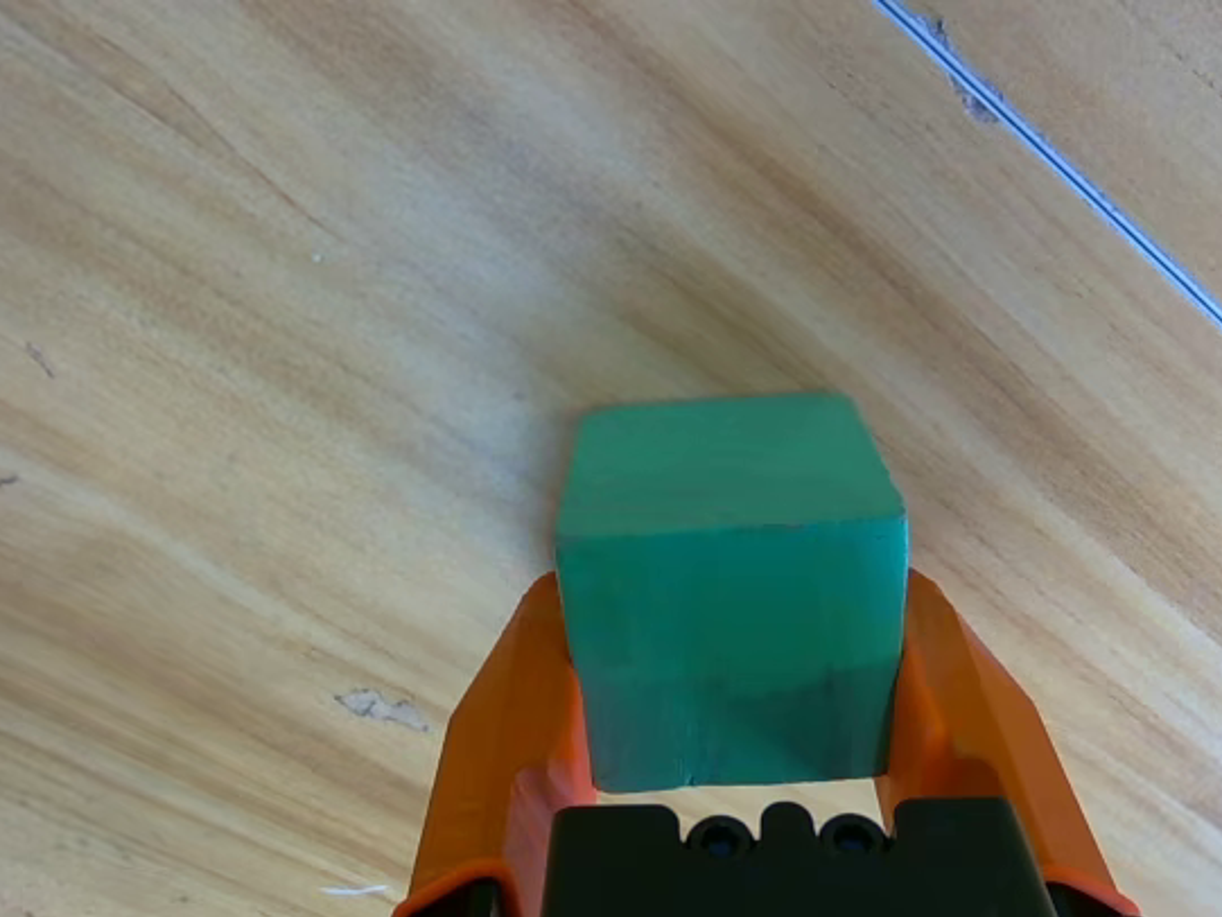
1. How wide is the green cube from the gripper's point of view in mm?
40
2. What is the distance between the camera and the green cube in mm?
102
